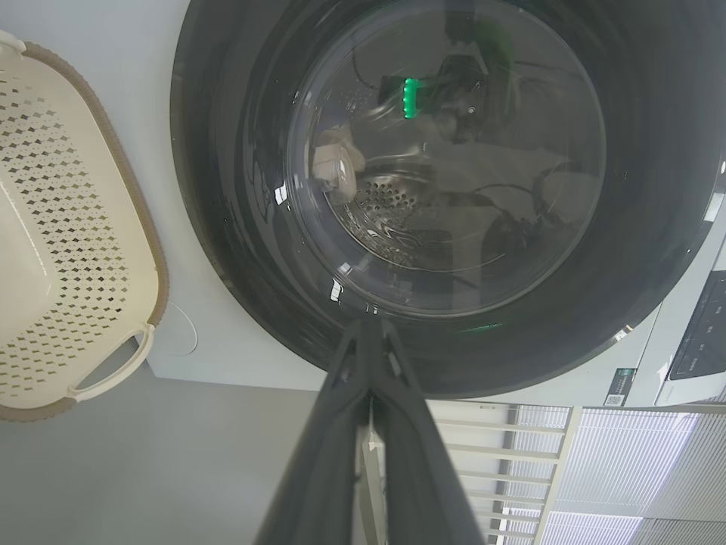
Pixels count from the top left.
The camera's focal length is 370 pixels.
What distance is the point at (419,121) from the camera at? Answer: 33.7 cm
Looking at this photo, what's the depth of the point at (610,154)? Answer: 29.5 cm
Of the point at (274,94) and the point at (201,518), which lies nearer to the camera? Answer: The point at (274,94)
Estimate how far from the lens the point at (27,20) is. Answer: 34.1 cm
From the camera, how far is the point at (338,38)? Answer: 30.9 cm
